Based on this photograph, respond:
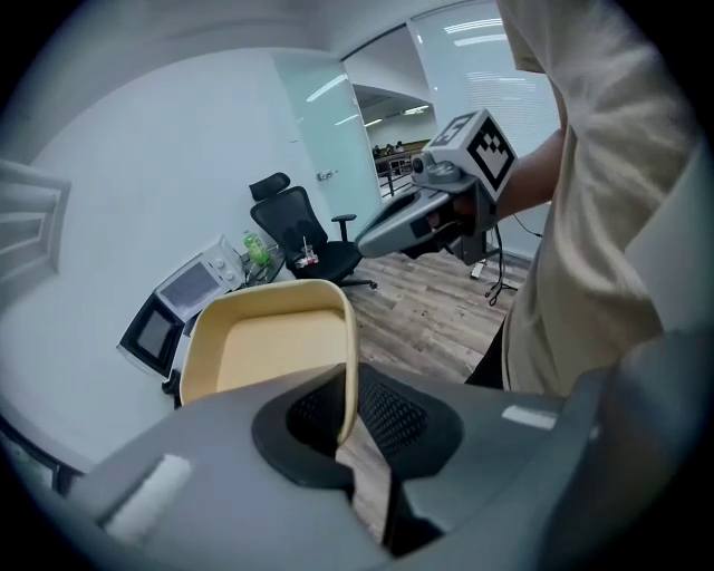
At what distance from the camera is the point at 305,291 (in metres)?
0.14

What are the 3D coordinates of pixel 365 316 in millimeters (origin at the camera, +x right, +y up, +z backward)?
(78, -267, -1356)

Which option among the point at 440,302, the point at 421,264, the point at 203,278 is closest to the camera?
the point at 203,278

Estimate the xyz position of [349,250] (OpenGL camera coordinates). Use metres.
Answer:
(-0.049, 0.266, -1.329)

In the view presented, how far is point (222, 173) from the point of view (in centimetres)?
95.6

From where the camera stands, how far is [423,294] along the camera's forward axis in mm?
1364

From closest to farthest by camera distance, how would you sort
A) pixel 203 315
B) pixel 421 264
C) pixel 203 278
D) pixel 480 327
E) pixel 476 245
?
pixel 203 315 < pixel 476 245 < pixel 203 278 < pixel 480 327 < pixel 421 264

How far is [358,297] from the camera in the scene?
154.2cm

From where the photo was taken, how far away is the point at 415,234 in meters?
0.15

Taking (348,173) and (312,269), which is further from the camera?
(348,173)

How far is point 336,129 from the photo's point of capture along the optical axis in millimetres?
1400

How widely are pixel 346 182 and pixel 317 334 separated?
1.94 m

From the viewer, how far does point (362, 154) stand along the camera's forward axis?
1706 millimetres

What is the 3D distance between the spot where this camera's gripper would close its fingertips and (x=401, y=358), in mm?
1042

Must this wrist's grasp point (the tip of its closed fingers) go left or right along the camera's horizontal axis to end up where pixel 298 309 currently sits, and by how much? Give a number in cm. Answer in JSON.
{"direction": "left", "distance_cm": 6.0}

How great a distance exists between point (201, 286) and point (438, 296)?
1.69 m

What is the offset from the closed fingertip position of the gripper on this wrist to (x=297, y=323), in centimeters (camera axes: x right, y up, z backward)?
(-6.1, 1.7, -3.6)

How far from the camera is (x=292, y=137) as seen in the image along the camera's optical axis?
3.952ft

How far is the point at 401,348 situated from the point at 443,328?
33.6cm

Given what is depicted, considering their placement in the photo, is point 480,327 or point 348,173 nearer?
point 480,327

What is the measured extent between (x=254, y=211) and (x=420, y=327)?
148.3cm

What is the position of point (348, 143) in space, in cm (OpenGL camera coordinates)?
(-7.9, 155.2, -154.3)

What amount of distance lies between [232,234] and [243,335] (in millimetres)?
1432

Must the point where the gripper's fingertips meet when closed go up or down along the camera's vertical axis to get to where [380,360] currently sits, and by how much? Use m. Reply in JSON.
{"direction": "down", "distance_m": 0.454}

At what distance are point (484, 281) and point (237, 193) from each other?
2.21 metres

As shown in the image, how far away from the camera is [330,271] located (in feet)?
3.83

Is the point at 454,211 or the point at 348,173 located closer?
the point at 454,211
